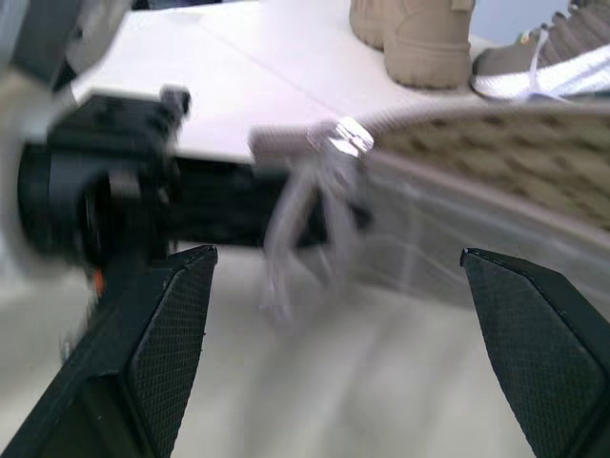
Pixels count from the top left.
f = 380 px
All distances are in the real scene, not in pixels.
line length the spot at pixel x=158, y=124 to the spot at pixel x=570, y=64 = 38.1 cm
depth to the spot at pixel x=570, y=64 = 33.7 cm
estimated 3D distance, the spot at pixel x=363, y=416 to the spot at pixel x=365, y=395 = 0.9 cm
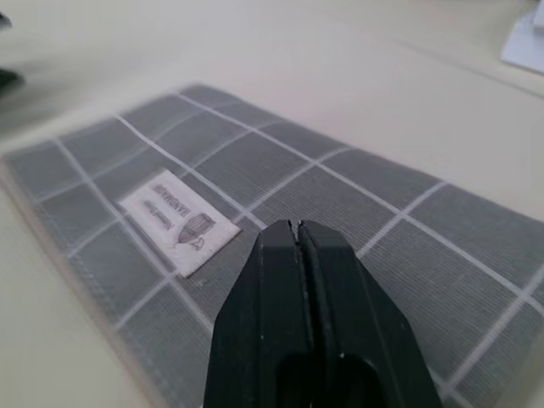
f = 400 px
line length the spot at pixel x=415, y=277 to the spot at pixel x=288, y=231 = 4.1 cm
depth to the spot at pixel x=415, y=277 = 11.1 cm
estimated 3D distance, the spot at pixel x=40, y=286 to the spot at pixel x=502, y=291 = 14.6 cm
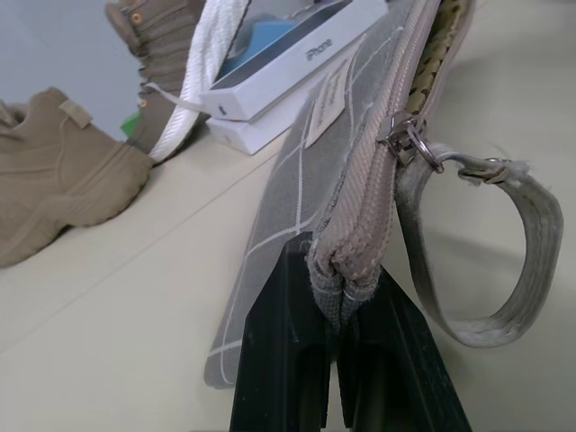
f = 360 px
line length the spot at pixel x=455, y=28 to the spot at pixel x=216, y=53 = 33.9 cm
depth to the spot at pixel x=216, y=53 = 38.7 cm
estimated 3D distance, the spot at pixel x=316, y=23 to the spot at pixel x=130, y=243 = 25.8 cm
